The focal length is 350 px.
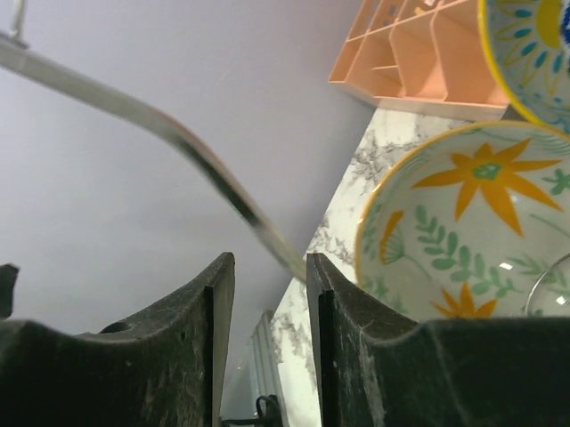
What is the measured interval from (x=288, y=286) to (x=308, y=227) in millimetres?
127

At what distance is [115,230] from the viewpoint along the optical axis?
0.590 m

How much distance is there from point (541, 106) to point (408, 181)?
0.066 meters

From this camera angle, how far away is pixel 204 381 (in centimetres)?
8.9

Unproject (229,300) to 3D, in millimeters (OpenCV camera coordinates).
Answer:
(-21, 32, 130)

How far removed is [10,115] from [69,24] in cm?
15.8

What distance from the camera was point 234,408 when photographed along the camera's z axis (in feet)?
2.185

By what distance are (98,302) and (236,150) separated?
375mm

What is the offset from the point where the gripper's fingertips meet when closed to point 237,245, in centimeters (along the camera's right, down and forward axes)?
(-8.2, 3.6, 48.6)

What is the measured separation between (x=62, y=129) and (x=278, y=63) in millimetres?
341

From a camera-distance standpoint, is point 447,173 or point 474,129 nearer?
point 474,129

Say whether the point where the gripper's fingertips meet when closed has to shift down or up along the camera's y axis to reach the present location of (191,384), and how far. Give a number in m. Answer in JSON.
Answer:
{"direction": "down", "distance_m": 0.020}

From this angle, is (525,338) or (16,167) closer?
(525,338)

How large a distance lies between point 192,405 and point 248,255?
1.871ft

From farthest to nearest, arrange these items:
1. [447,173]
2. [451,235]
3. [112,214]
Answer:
1. [112,214]
2. [451,235]
3. [447,173]

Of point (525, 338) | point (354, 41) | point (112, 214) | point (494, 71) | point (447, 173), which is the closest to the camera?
point (525, 338)

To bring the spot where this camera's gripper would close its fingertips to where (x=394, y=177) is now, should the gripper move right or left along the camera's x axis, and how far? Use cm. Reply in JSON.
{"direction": "right", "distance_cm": 5.8}

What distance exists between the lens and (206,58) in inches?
20.49

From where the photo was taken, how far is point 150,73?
1.690 ft

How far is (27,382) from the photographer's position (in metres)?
0.034

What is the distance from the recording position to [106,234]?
1.934ft

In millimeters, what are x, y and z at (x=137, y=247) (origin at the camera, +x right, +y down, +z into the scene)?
(-259, 57, 607)

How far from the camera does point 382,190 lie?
16.5 cm

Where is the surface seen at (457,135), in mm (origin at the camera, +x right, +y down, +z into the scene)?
(77, -36, 158)

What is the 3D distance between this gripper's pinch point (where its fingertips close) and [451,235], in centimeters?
12.0

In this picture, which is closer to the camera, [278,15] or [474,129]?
[474,129]

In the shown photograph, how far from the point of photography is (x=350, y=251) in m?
0.472
